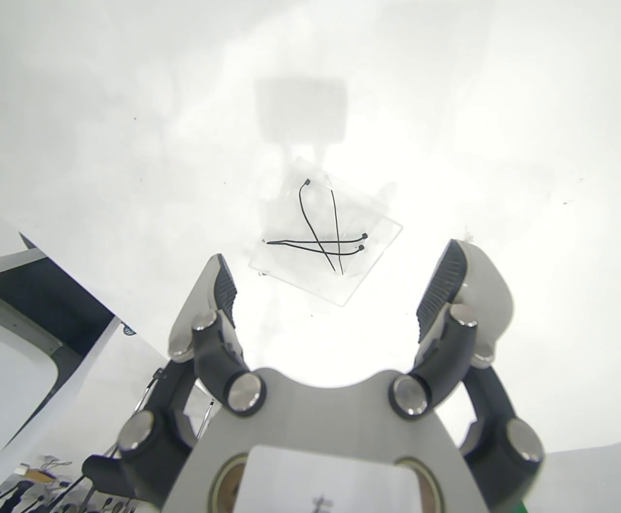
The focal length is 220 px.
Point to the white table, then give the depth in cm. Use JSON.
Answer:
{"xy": [146, 145], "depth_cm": 18.2}

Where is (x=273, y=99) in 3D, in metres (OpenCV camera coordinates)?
(-0.042, -0.106, 0.163)

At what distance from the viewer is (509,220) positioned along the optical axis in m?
0.19

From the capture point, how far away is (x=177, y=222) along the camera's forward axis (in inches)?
8.38

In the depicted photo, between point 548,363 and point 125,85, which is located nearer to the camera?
point 125,85

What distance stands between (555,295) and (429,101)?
237 millimetres

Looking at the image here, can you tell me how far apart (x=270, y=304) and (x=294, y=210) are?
4.82 inches

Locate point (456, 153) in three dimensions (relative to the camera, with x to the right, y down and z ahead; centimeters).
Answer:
(10.2, -6.9, 17.3)

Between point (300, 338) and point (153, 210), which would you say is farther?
point (300, 338)

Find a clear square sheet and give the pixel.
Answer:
(373, 230)

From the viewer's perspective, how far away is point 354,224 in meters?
0.20

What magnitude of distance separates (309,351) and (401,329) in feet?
0.41

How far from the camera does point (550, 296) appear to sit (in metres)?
0.23

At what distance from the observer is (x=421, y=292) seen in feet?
0.77

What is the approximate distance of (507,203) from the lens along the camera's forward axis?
0.617 feet

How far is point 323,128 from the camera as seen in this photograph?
0.17 metres

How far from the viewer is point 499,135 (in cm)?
16.6

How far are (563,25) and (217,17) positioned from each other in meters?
0.23

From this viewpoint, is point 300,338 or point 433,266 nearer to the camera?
point 433,266
